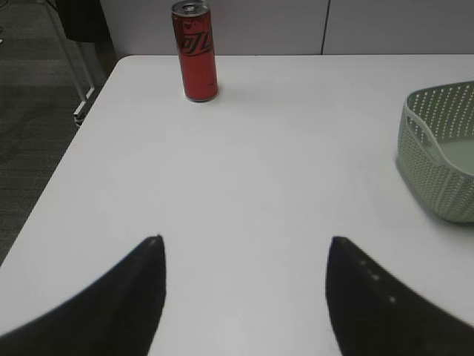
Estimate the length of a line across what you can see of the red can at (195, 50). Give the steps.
Real size ~ 5.3 cm
Endpoints: (179, 52), (213, 49)
Size in pixels = sqrt((213 - 179)**2 + (52 - 49)**2) = 34 px
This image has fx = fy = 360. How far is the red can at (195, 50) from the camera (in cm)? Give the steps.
Distance from the camera = focal length * real size / size in pixels = 360 * 5.3 / 34 = 56.1 cm
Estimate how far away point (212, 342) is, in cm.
34.2
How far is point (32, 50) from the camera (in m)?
2.160
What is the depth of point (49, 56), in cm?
210.3
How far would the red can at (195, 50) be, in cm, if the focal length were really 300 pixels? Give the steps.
Distance from the camera = focal length * real size / size in pixels = 300 * 5.3 / 34 = 46.8 cm
